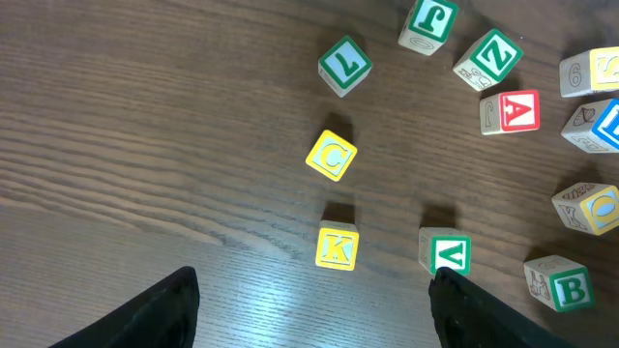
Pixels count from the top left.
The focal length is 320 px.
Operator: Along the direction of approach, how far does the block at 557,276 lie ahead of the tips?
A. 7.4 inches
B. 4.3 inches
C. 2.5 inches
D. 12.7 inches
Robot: B. 4.3 inches
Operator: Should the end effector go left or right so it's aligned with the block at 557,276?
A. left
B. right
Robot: B. right
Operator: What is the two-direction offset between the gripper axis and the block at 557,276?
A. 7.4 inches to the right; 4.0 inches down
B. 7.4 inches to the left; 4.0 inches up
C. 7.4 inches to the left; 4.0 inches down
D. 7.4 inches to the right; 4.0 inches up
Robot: A. 7.4 inches to the right; 4.0 inches down
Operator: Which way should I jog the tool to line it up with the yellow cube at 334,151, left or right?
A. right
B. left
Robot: A. right
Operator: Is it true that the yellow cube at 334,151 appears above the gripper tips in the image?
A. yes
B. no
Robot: A. yes
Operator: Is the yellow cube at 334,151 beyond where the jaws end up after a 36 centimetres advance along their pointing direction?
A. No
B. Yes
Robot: A. No
